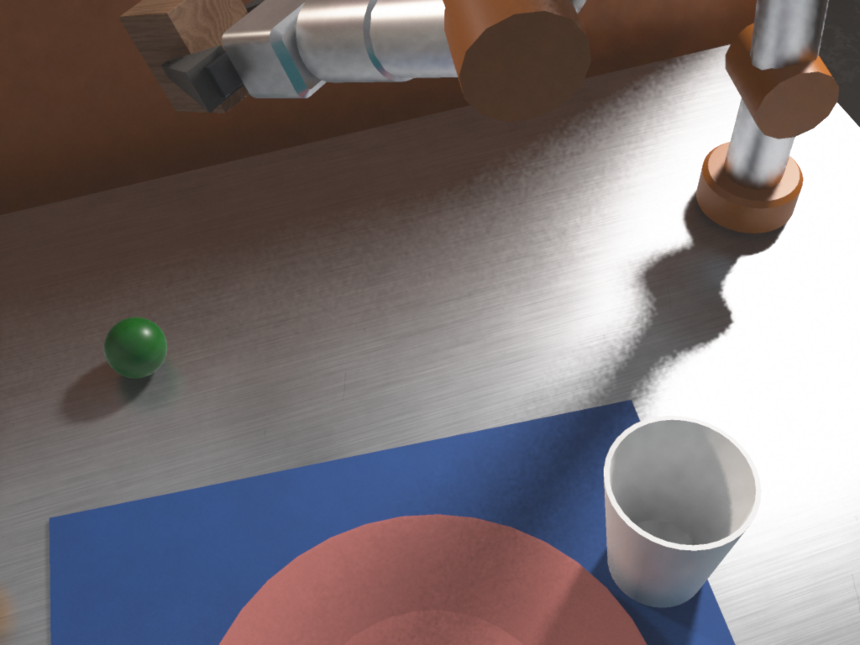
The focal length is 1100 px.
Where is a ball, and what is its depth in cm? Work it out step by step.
Location: (135, 348)
Edge pixels: (104, 348), (166, 348)
Size in the image = 166 - 104 = 62 px
Real size ≈ 4.1 cm
Distance from the camera = focal length × real size / size in the image = 1100 × 4.1 / 62 = 72.7 cm
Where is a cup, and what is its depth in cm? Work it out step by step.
Location: (675, 504)
Edge pixels: (610, 573), (724, 430)
Size in the image = √((724 - 610)² + (573 - 430)²) = 183 px
Real size ≈ 11.2 cm
Distance from the camera = focal length × real size / size in the image = 1100 × 11.2 / 183 = 67.3 cm
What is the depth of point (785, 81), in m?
0.743
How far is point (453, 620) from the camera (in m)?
0.652
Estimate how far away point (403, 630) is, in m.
0.648
